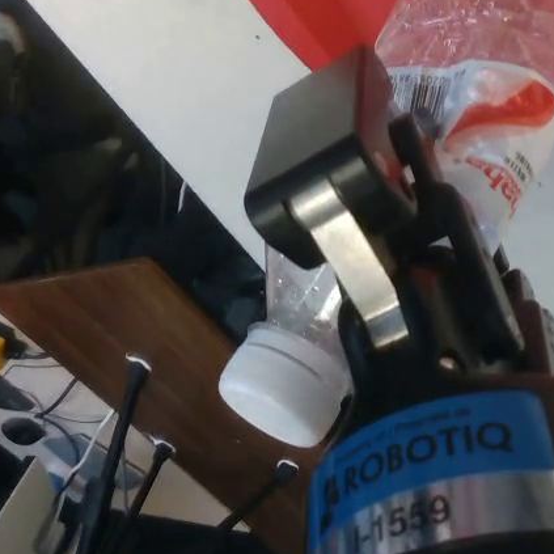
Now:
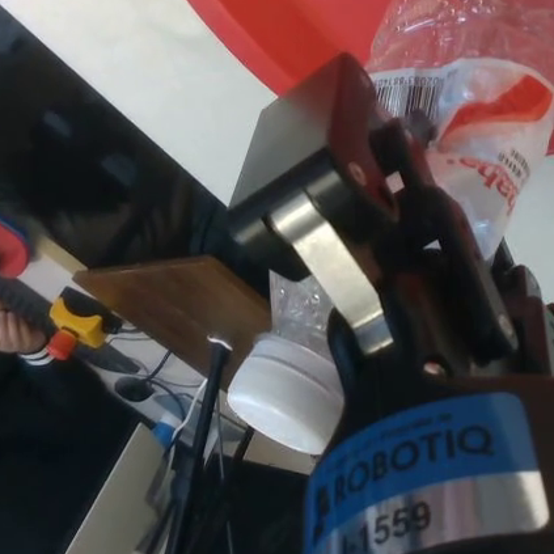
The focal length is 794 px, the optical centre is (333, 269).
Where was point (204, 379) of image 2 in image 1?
[110, 411]
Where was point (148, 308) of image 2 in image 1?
[64, 324]
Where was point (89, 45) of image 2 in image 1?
[78, 0]
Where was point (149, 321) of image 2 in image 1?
[61, 341]
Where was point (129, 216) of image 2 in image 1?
[26, 252]
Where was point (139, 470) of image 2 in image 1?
[27, 514]
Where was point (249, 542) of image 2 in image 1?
out of view
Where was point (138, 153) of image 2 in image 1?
[41, 188]
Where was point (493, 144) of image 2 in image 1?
moved
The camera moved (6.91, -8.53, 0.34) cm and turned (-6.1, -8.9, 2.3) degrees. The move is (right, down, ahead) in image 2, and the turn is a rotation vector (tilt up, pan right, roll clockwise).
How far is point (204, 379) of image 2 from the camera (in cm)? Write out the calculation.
Match in image 1: (110, 411)
Lens distortion: small
With the camera's turn undone = (110, 411) rotated by (6.1, 8.9, -2.3) degrees = (245, 328)
Shift in y = 328 − 379 = -51 px
Pixels from centre = 328 − 269 = 59 px
Depth = (focal length × move down − pixels from centre × move ahead) / shift = (794 × (-8.53) − 59 × 0.34) / (-51) = (-6772.82 − 20.06) / (-51) = -6792.88 / (-51) = 133.2 cm
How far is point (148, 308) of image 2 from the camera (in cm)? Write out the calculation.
Match in image 1: (64, 324)
Lens distortion: small
With the camera's turn undone = (64, 324) rotated by (6.1, 8.9, -2.3) degrees = (197, 247)
Shift in y = 247 − 308 = -61 px
Pixels from centre = 247 − 269 = -22 px
Depth = (focal length × move down − pixels from centre × move ahead) / shift = (794 × (-8.53) − (-22) × 0.34) / (-61) = (-6772.82 − (-7.48)) / (-61) = -6765.34 / (-61) = 110.9 cm
